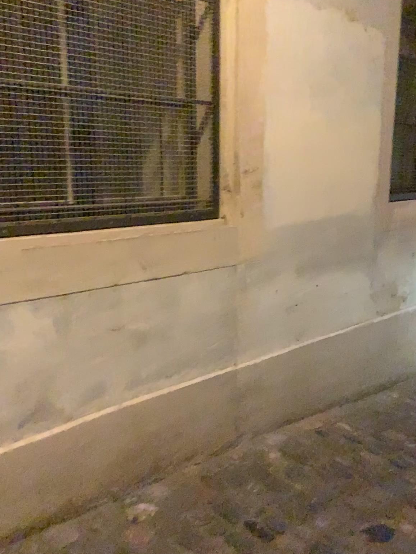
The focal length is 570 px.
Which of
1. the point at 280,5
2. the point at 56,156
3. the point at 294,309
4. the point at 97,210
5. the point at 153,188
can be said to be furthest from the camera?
the point at 294,309

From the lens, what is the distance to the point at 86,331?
187 centimetres

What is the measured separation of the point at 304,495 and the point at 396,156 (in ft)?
6.72

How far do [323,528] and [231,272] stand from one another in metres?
0.99

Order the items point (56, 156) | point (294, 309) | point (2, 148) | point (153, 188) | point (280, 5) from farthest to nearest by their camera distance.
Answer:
point (294, 309) > point (280, 5) > point (153, 188) > point (56, 156) > point (2, 148)

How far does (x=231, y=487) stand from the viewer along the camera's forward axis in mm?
2131

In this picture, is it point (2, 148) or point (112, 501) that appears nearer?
point (2, 148)

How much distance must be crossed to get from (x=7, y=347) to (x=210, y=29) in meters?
1.39

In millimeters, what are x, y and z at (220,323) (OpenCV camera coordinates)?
(53, 188, 2320)

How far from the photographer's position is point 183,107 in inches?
85.4

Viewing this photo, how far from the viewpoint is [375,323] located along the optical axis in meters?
3.18

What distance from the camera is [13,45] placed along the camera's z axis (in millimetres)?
1667

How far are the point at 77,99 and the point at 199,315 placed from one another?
90cm

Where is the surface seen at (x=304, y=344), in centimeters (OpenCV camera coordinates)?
(46, 33, 273)

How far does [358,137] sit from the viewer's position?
2829 millimetres

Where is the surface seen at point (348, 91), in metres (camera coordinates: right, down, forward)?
(0.66, -0.88, 2.70)

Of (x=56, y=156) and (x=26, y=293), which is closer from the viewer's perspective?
(x=26, y=293)

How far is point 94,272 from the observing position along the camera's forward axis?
186 centimetres

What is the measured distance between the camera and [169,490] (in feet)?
6.84

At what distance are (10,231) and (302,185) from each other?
4.40ft

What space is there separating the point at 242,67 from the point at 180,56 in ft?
0.84

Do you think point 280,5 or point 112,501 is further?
point 280,5

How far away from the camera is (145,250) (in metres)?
1.99
